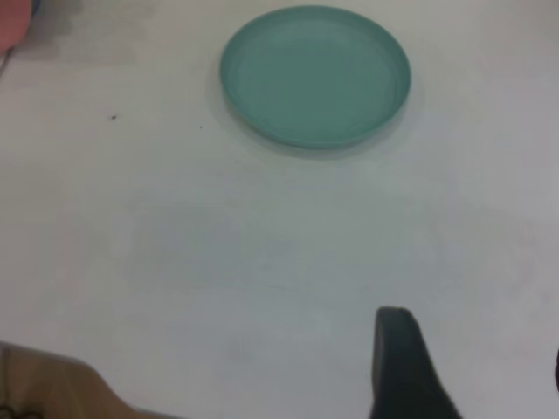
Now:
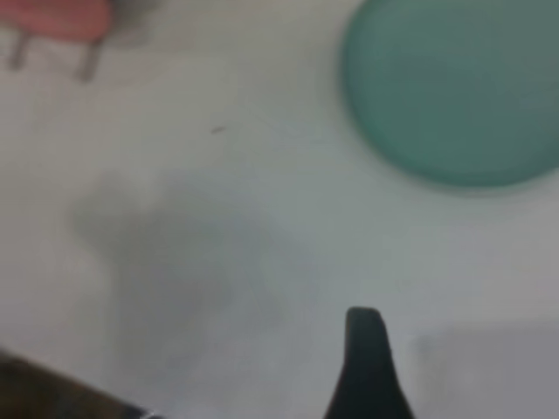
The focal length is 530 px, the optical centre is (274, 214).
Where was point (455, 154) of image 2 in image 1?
[303, 133]
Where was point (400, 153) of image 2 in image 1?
[263, 132]
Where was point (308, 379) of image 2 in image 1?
[193, 296]
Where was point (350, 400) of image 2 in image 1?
on the gripper
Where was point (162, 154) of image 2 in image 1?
[59, 135]
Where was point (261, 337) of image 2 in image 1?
[150, 269]
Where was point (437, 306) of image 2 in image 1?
[296, 233]
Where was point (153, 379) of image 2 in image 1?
[39, 314]
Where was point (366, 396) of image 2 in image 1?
on the gripper
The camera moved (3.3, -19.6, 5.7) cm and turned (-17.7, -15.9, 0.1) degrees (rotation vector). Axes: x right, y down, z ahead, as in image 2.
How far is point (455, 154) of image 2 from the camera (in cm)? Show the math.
In image 1: (303, 133)
Lens distortion: small
With the camera's turn undone = (303, 133) rotated by (17.7, 15.9, -0.1) degrees = (470, -61)
Disparity in y = -61 - 154 = -215 px
Pixels from centre = -61 - 214 = -275 px
Depth = (focal length * move down - pixels from centre * move ahead) / disparity = (530 * (-19.6) - (-275) * 5.7) / (-215) = (-10388 - (-1567.5)) / (-215) = -8820.5 / (-215) = 41.0 cm
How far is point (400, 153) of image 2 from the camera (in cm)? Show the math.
In image 1: (263, 132)
Lens distortion: small
With the camera's turn undone = (263, 132) rotated by (17.7, 15.9, -0.1) degrees = (421, -58)
Disparity in y = -58 - 153 = -211 px
Pixels from centre = -58 - 214 = -272 px
Depth = (focal length * move down - pixels from centre * move ahead) / disparity = (530 * (-19.6) - (-272) * 5.7) / (-211) = (-10388 - (-1550.4)) / (-211) = -8837.6 / (-211) = 41.9 cm
